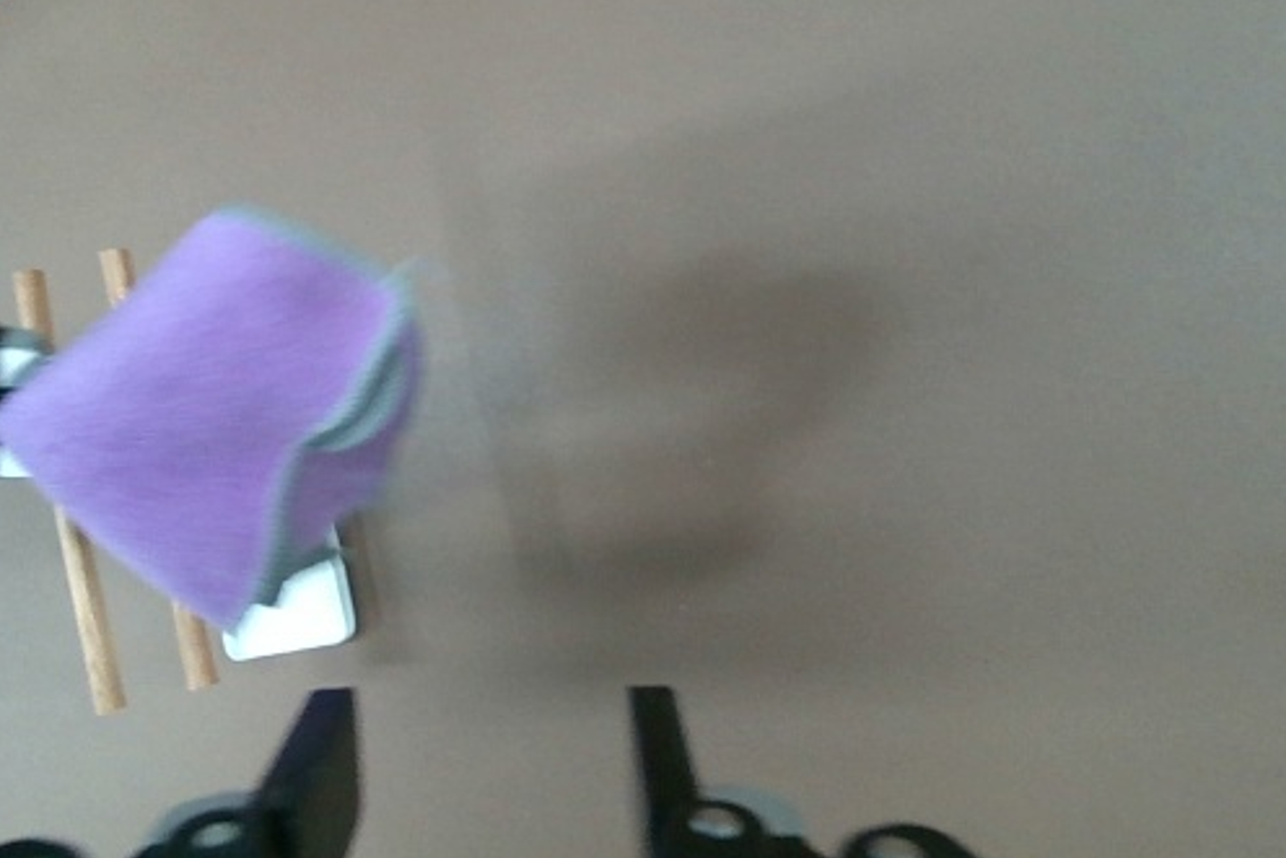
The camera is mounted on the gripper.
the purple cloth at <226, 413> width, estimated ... 91 millimetres.
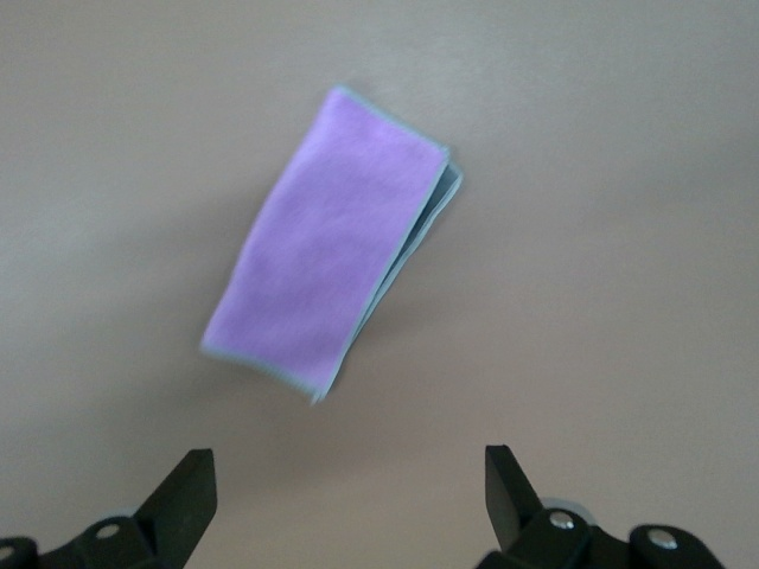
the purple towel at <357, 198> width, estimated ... 122 millimetres.
